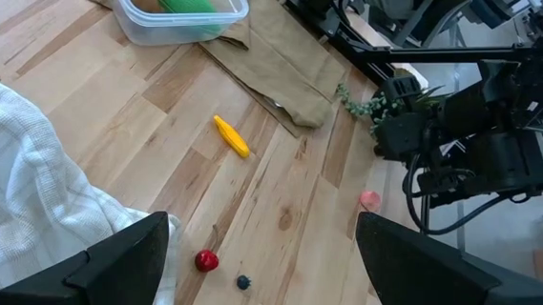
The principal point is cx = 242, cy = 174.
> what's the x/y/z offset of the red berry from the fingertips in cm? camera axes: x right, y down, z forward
-4.5, 6.6, 20.2
